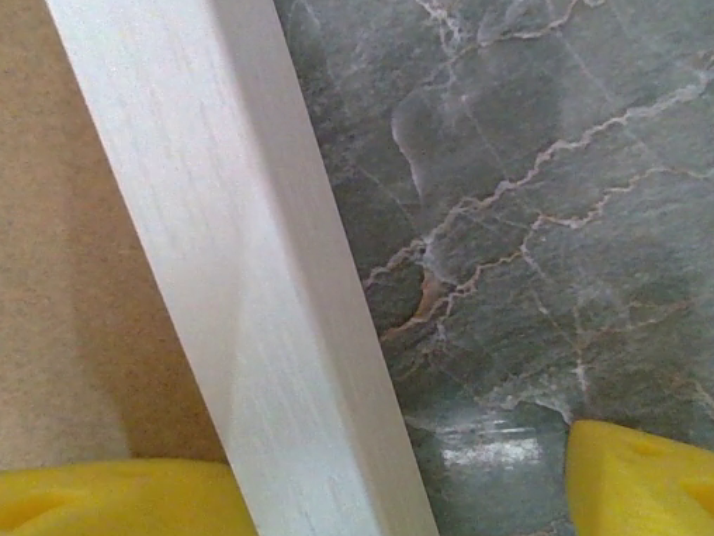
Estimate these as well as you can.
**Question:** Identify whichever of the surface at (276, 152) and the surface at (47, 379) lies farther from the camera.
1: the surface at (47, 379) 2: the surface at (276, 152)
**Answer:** 1

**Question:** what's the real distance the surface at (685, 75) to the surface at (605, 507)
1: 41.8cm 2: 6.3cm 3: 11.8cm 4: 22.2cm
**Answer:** 2

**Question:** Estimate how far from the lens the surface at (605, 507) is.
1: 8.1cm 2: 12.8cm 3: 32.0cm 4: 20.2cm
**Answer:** 1

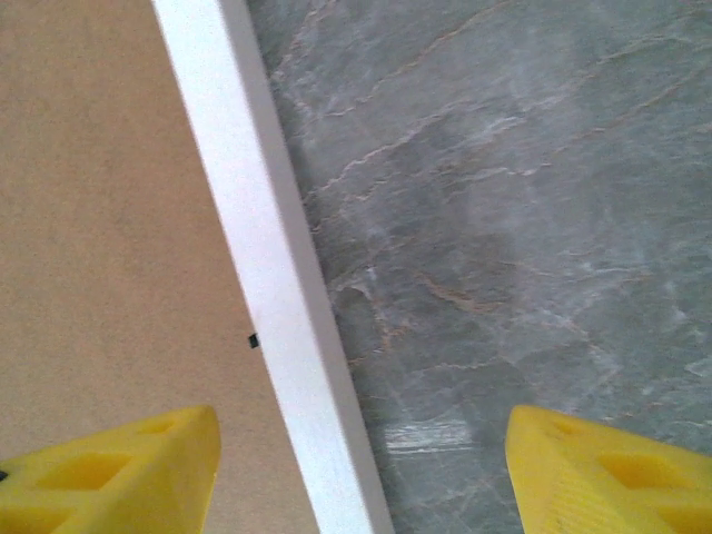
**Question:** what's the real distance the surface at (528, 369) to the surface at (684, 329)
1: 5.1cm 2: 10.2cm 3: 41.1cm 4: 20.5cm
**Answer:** 1

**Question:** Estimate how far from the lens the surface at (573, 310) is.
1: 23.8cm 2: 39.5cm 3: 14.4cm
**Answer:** 3

